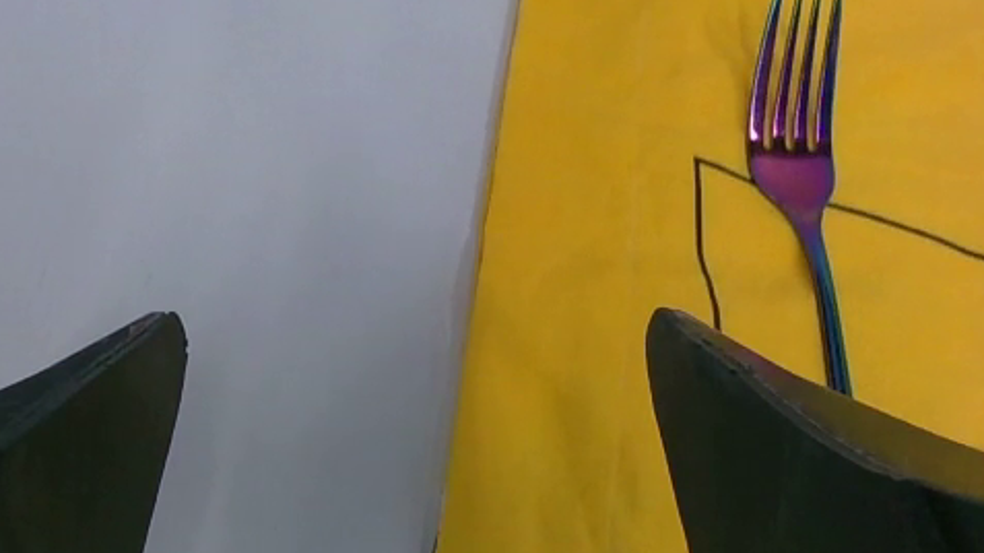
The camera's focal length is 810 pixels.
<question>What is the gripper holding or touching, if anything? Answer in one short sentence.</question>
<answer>The gripper's fingers are open and do not appear to be holding anything.</answer>
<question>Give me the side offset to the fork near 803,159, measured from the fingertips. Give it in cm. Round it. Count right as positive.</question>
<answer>12</answer>
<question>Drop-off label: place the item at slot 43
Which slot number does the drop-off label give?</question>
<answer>Slot 43</answer>
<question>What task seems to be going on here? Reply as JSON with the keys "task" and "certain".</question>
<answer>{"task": "possibly approaching a utensil to pick it up, or having just put it down", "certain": false}</answer>
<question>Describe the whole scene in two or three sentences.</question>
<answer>A shiny metal fork with a purple and blue sheen lies on a yellow surface marked with thin black lines. To the left of the yellow area is a plain pale grey surface. Two dark gripper fingers reach in from the lower left and lower right.</answer>
